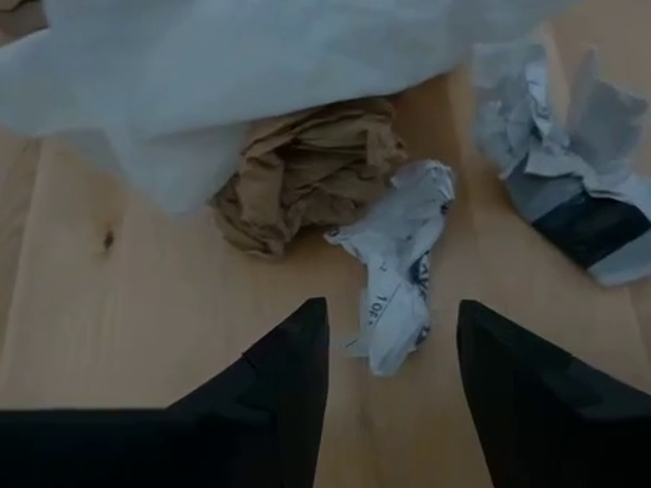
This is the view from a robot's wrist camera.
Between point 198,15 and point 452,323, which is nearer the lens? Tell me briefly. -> It's point 198,15.
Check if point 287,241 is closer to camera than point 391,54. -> No
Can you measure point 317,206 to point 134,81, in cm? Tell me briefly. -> ~6.5cm
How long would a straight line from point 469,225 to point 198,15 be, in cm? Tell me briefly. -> The distance is about 10.5cm.
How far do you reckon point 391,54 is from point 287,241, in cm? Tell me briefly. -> Roughly 7.0cm in a straight line.
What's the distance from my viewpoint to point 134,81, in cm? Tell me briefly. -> About 10.8cm.
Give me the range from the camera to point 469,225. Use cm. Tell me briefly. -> Depth: 15.3cm.
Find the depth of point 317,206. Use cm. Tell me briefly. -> It's about 14.8cm away.
